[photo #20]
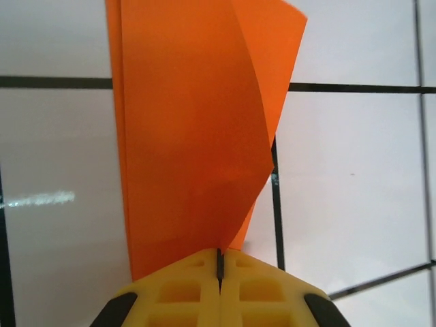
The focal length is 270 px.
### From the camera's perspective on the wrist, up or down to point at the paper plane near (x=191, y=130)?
up

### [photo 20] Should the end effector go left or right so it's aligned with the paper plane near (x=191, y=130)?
left

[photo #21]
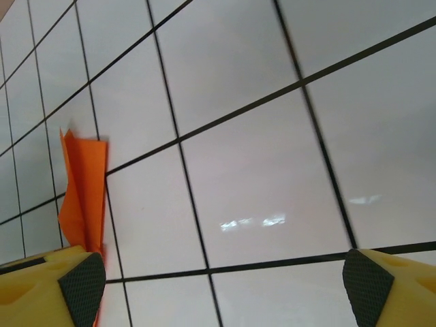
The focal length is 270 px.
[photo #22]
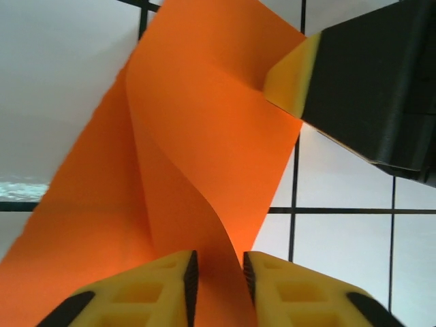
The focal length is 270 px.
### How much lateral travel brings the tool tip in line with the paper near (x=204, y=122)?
0.8cm to the left

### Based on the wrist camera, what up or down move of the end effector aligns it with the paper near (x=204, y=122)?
2.9cm up

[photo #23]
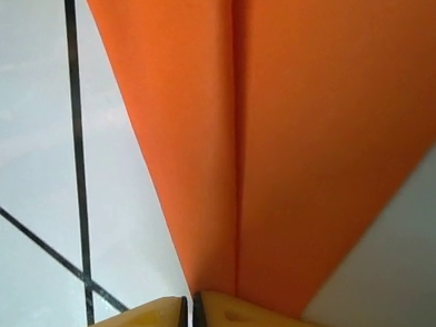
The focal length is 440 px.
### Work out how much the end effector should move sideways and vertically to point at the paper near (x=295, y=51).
1.4cm to the right / 5.7cm up

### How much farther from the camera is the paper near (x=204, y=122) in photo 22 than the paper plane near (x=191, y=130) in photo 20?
4.0cm

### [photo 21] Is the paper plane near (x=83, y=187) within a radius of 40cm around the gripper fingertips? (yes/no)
yes

